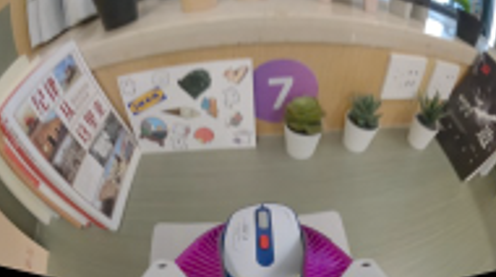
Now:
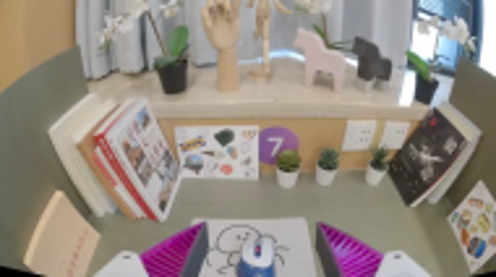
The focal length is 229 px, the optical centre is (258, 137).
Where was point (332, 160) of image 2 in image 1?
[372, 113]
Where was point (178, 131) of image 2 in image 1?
[123, 84]
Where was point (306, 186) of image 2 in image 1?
[332, 155]
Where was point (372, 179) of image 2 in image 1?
[418, 141]
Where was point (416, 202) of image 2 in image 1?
[471, 175]
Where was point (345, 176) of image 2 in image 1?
[385, 138]
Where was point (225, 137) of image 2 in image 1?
[197, 82]
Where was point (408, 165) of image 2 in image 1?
[460, 124]
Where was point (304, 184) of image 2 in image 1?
[328, 151]
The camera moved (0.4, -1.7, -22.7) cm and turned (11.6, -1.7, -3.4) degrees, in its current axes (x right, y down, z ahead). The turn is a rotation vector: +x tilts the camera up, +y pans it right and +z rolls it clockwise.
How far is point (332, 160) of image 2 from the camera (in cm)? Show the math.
Match in image 1: (372, 113)
Lens distortion: too large to triangulate
Depth by eye ≈ 55.2 cm
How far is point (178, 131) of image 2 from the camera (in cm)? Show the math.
Match in image 1: (123, 84)
Lens distortion: too large to triangulate
Depth by eye ≈ 54.8 cm
